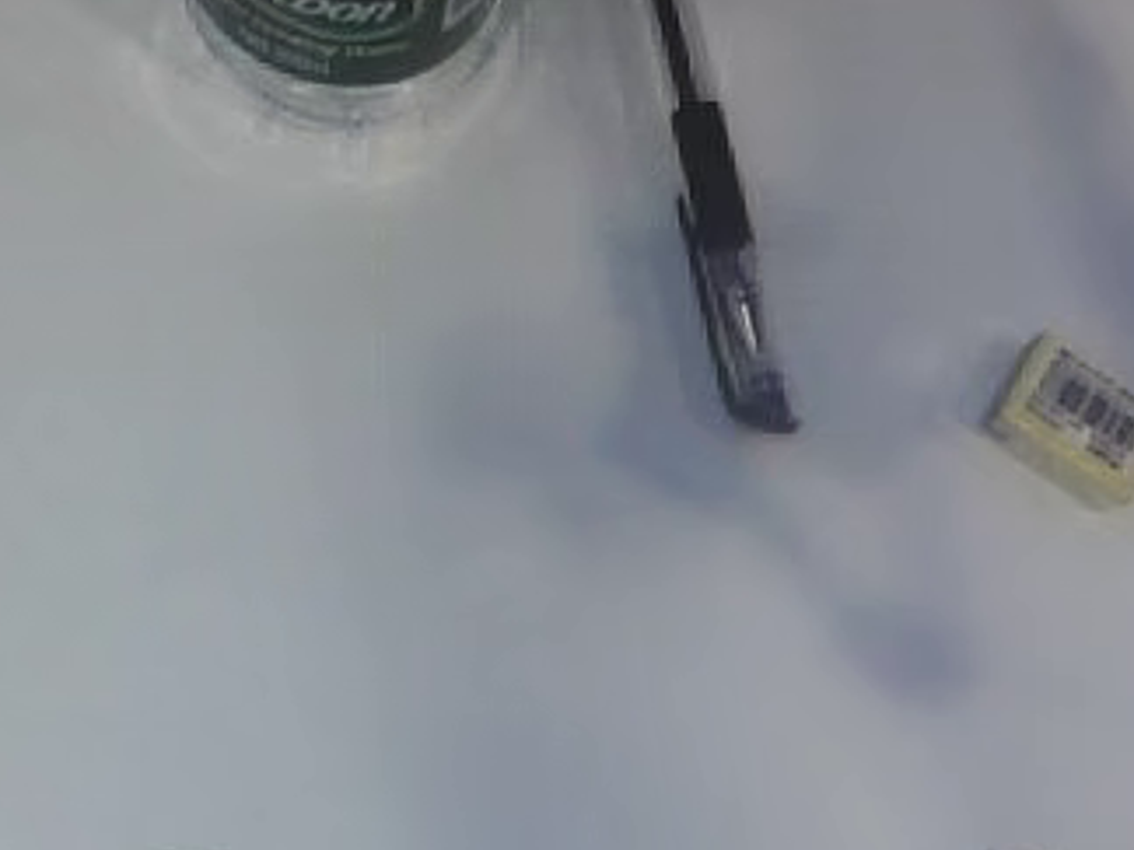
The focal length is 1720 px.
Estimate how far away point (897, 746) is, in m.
0.332
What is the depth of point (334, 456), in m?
0.325
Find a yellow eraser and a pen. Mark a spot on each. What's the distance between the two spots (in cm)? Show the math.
Yellow eraser: at (1076, 425), depth: about 34.3 cm
Pen: at (712, 208), depth: about 34.0 cm
Difference across the image: about 8.4 cm
Depth difference = 34.3 - 34.0 = 0.3 cm
Total distance = sqrt(difference across the image^2 + depth difference^2) = sqrt(8.4^2 + 0.3^2) = 8.4 cm
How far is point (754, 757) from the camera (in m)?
0.327
